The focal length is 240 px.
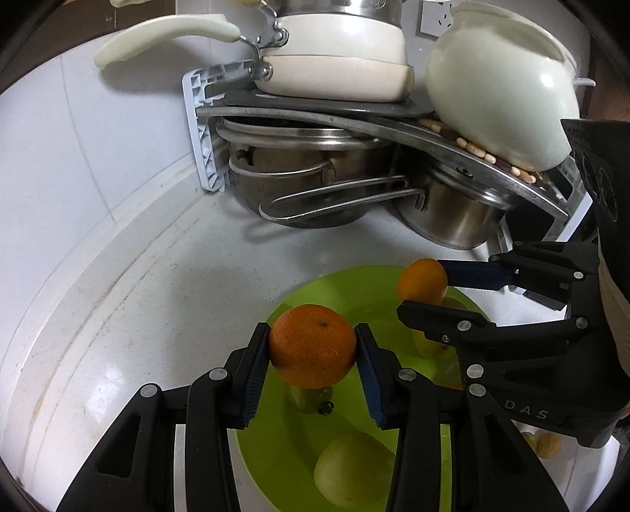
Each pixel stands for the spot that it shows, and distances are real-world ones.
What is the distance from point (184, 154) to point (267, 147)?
0.502 feet

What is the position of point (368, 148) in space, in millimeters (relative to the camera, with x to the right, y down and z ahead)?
(47, -99, 182)

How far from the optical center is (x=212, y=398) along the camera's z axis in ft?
0.200

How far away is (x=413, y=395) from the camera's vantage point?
0.062m

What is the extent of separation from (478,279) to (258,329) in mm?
134

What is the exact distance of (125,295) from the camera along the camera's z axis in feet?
0.640

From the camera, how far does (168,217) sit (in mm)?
252

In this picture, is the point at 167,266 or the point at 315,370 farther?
the point at 167,266

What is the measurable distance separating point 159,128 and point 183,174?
0.229 feet

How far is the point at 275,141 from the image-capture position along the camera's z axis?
0.563 feet

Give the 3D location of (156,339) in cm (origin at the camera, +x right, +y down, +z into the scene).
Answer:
(-13.5, 6.2, 17.2)

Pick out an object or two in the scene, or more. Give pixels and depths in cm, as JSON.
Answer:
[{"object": "white desk", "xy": [118, 335], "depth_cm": 16.7}, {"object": "green plate", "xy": [307, 291], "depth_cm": 18.8}]

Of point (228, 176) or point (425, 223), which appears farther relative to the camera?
point (228, 176)

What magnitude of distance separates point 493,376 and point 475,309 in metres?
0.141

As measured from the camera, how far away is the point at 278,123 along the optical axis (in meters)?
0.177

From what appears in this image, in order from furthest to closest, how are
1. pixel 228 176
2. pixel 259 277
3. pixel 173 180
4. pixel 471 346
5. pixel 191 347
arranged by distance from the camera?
pixel 228 176 → pixel 173 180 → pixel 259 277 → pixel 191 347 → pixel 471 346

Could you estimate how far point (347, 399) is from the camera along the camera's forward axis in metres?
0.150

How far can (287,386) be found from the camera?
5.87 inches
